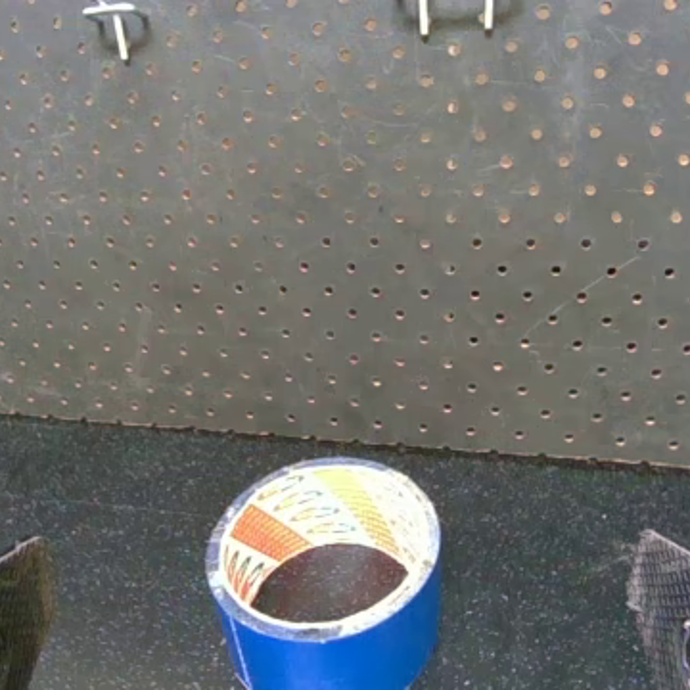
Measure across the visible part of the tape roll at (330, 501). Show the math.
Physical size ≈ 8.3 cm
Edges: (207, 574), (439, 574)
Apparent size = 439 - 207 = 232 px
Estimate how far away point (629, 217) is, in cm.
28.5
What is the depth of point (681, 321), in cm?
29.5
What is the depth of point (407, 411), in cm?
34.9
